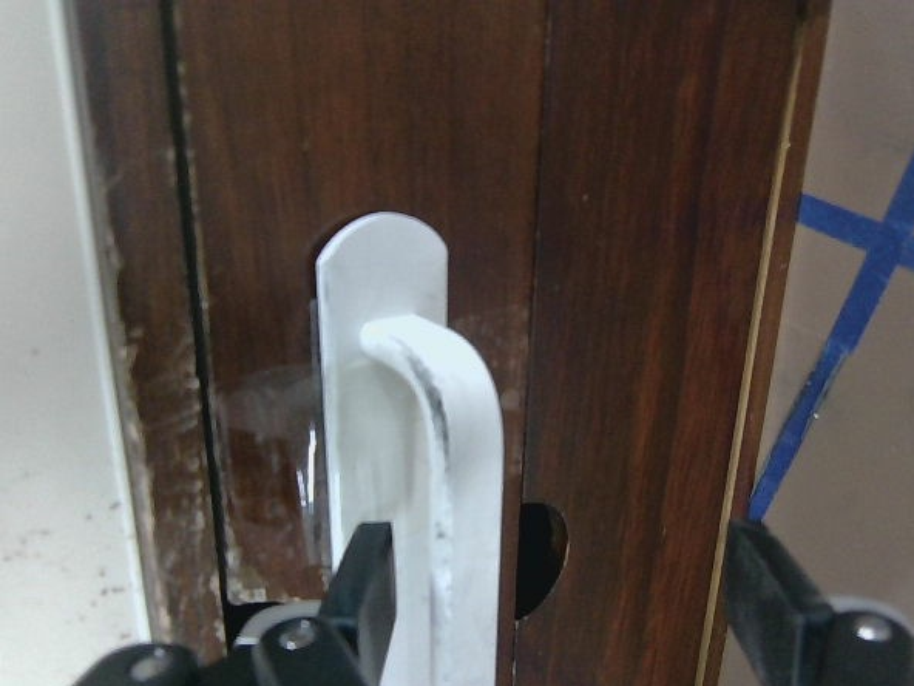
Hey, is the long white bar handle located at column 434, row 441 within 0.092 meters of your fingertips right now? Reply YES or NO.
YES
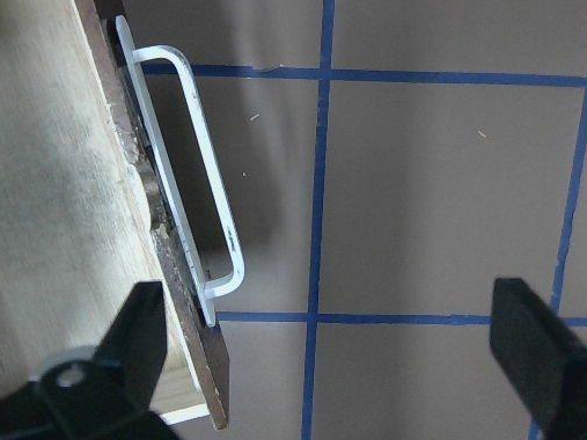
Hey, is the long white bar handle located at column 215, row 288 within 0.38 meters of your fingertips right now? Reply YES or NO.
YES
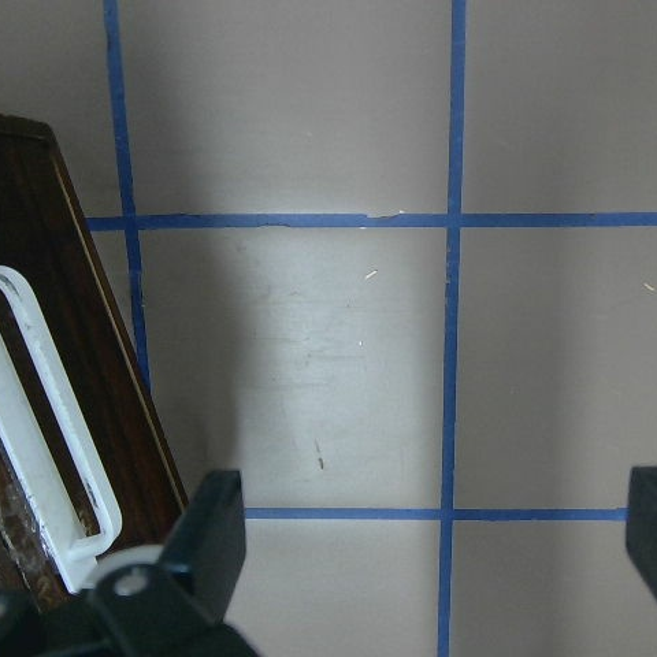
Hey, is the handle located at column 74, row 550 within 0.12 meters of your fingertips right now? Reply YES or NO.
NO
